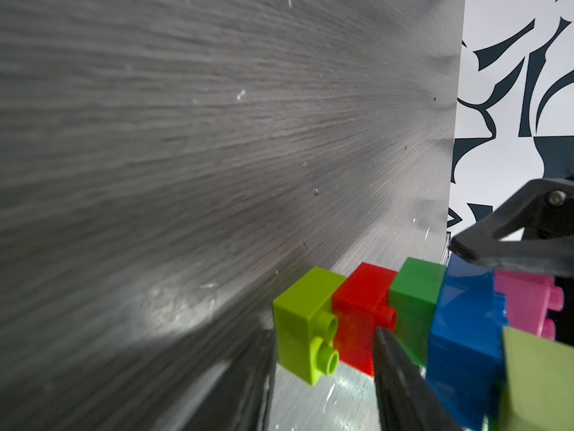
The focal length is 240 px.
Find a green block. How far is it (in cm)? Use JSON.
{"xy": [302, 309], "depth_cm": 9.1}
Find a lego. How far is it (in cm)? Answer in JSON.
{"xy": [362, 310], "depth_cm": 9.2}
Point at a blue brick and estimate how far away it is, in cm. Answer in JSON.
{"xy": [465, 367], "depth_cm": 7.6}
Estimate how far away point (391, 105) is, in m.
0.185
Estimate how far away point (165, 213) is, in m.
0.061
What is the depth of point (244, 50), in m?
0.073
